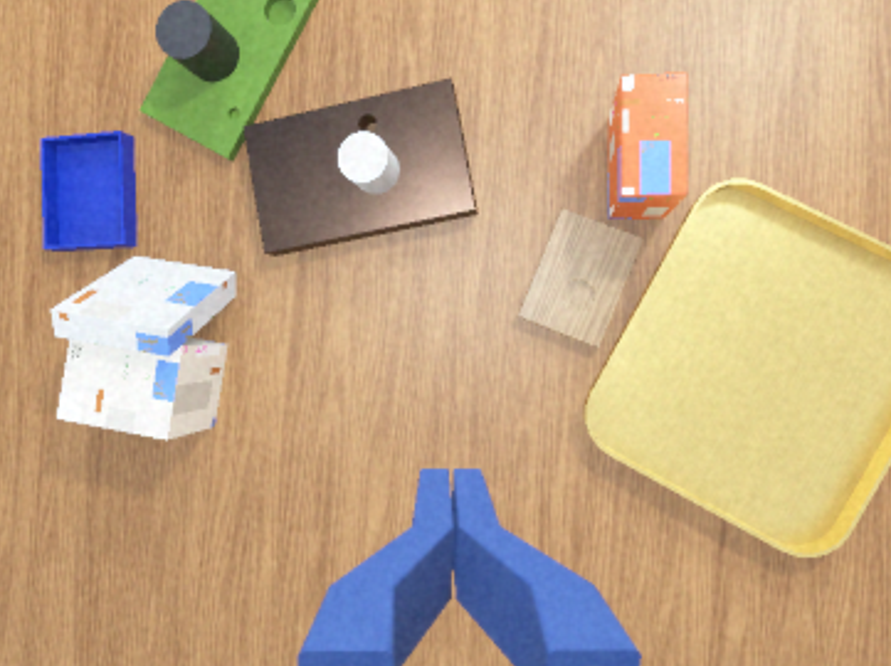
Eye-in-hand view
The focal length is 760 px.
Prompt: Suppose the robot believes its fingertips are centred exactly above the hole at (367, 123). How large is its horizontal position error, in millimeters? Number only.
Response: 212

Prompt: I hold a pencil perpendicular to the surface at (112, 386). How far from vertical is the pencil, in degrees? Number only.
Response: 0

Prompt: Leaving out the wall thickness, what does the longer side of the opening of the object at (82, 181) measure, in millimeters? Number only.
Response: 80

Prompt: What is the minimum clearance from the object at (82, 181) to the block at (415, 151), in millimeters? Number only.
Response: 97

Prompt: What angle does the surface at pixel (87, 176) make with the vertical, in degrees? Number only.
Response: 90

